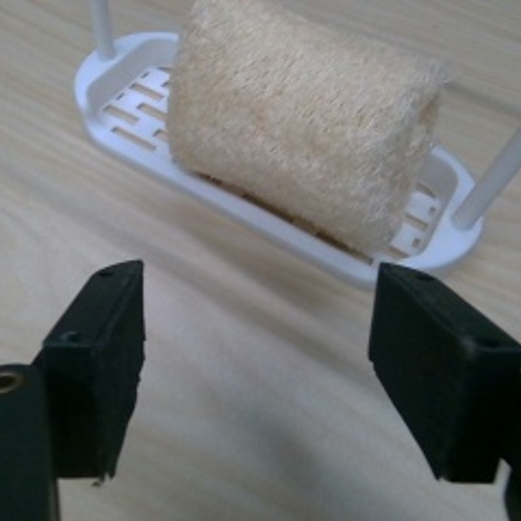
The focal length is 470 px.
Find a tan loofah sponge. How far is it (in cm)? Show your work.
Pixel: (302, 103)
Endpoints: (172, 70), (420, 165)
Size in the image = √((420 - 172)² + (165 - 70)²) = 266 px
Physical size ≈ 8.1 cm
Depth = focal length × physical size / size in the image = 470 × 8.1 / 266 = 14.3 cm
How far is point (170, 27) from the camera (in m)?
0.23
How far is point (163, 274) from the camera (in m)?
0.16
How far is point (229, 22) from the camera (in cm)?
14.2
